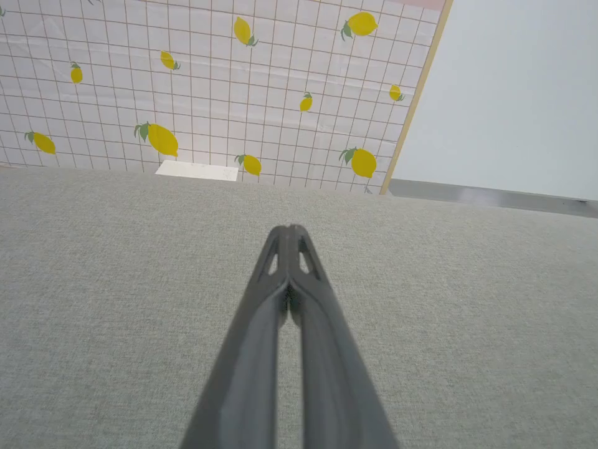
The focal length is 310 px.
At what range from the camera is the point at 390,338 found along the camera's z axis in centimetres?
22.8

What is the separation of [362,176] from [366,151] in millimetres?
84

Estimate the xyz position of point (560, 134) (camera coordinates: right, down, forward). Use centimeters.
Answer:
(95.9, -33.1, 114.0)

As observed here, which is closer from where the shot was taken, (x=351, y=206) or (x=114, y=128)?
(x=351, y=206)

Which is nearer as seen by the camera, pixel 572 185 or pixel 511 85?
pixel 511 85

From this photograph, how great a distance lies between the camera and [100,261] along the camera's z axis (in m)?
0.242

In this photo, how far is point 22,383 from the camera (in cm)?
15.8

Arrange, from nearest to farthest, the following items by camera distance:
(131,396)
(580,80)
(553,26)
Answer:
(131,396) < (553,26) < (580,80)

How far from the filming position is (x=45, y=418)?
0.148 metres

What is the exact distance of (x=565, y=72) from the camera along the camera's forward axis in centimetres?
100.4

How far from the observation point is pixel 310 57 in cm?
75.2

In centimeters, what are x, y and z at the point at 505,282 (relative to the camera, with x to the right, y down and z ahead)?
(19.9, 5.6, 30.5)

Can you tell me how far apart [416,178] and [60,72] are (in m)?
1.185

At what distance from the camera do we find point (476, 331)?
24.8cm

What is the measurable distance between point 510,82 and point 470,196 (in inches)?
16.98

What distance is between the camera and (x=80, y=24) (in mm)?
649

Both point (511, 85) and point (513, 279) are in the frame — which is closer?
point (513, 279)

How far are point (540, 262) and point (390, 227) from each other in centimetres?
16.6

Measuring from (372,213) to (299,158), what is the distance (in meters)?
0.570

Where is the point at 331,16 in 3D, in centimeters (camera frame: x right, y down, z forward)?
(7.6, -49.5, 70.5)

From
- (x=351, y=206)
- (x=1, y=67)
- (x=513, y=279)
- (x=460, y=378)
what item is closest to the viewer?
(x=460, y=378)

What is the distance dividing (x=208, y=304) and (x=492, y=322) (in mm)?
228

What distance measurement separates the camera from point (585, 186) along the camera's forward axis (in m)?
1.297
